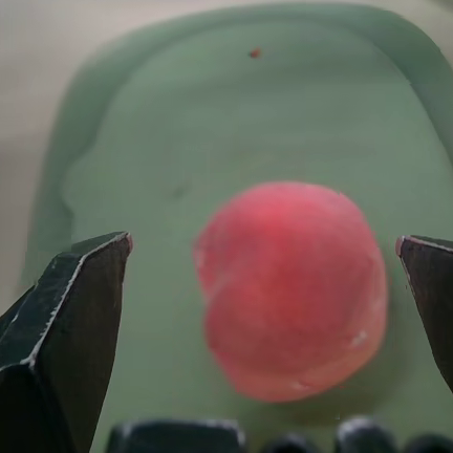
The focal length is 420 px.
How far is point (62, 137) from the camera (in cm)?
20.8
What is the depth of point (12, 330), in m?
0.060
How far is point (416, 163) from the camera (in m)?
0.180
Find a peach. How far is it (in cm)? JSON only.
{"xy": [293, 284], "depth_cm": 11.2}
